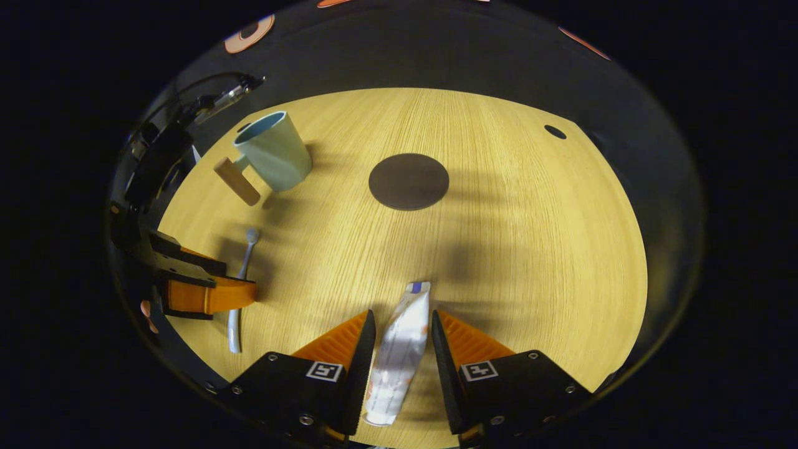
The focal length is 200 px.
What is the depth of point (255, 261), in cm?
17.3
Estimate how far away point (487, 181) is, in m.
0.209
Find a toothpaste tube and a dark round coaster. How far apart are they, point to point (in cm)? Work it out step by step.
Toothpaste tube: pixel (403, 343), depth ≈ 11.6 cm
Dark round coaster: pixel (408, 178), depth ≈ 21.1 cm
Difference in the image plane ≈ 15.2 cm
Depth difference = 21.1 - 11.6 = 9.5 cm
Total distance = sqrt(difference in the image plane^2 + depth difference^2) = sqrt(15.2^2 + 9.5^2) = 17.9 cm
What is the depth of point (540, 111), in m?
0.326
